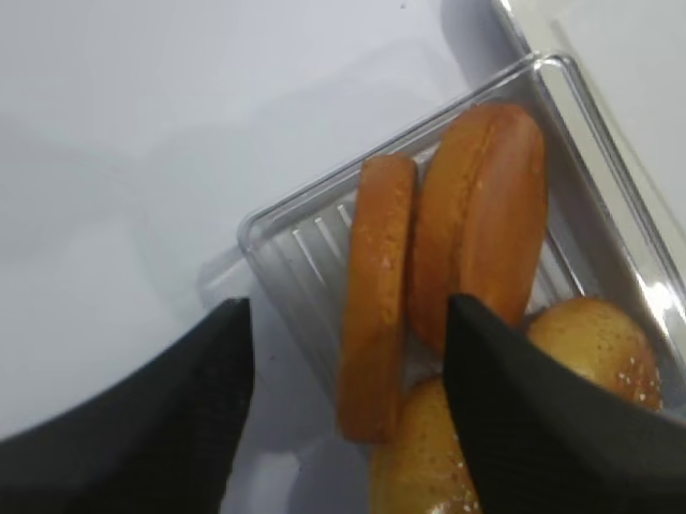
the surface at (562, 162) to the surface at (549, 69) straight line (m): 0.041
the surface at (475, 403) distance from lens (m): 0.100
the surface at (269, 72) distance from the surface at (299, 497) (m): 0.190
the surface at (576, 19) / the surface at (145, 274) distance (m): 0.218
